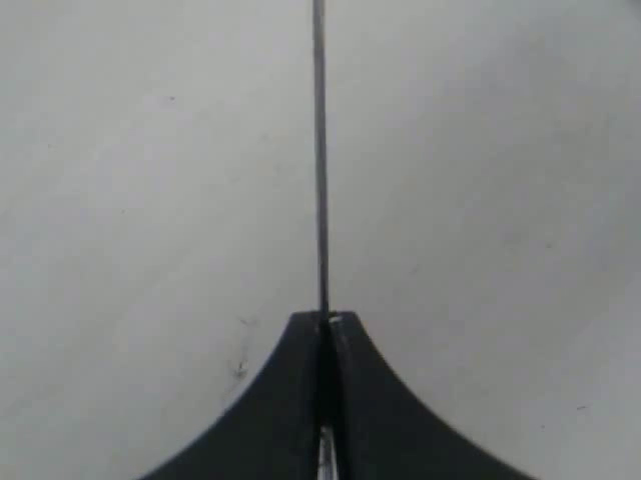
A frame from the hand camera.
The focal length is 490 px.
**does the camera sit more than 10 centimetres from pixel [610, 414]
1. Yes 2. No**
1

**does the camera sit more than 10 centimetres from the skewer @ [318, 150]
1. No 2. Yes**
2

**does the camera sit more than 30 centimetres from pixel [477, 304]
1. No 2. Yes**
1

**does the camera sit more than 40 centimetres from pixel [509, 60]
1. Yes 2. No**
2

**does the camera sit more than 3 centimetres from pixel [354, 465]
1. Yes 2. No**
1

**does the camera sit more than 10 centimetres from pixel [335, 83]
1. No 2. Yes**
2

